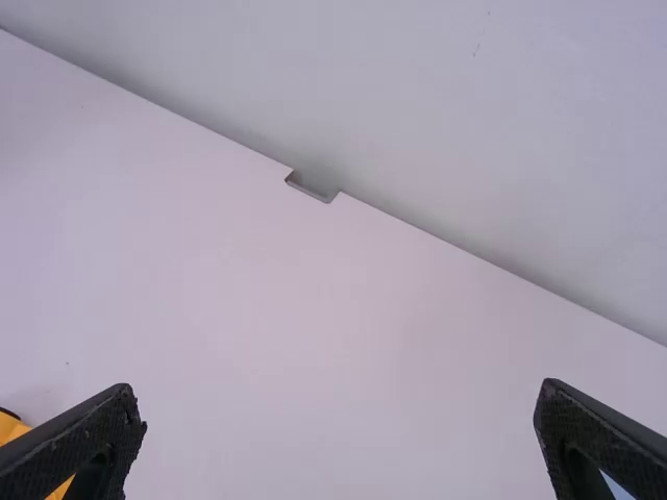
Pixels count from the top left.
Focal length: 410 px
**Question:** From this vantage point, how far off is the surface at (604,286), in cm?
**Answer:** Around 44.8 centimeters

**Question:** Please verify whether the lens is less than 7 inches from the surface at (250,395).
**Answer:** No

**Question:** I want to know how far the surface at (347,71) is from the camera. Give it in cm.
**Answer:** Around 42.9 centimeters

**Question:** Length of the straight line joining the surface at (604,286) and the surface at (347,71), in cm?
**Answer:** Around 36.7 centimeters

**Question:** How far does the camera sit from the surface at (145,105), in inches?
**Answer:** Around 21.5 inches

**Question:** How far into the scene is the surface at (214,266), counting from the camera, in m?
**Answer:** Around 0.400 meters

